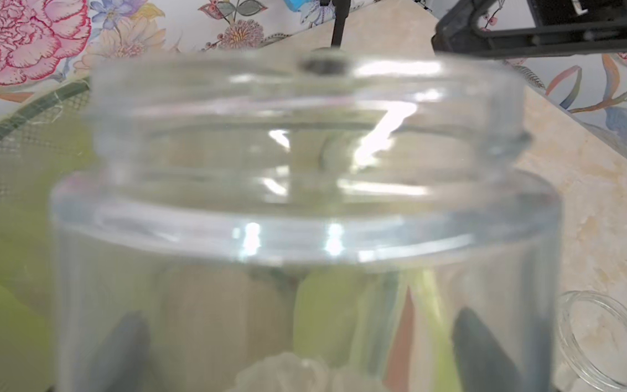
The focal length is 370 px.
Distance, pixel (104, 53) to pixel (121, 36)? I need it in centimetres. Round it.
3 cm
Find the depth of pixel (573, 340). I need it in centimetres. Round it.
46 cm
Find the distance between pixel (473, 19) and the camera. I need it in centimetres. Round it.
13 cm
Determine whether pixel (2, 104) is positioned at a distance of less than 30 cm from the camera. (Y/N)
N
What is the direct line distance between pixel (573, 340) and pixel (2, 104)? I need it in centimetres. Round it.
73 cm
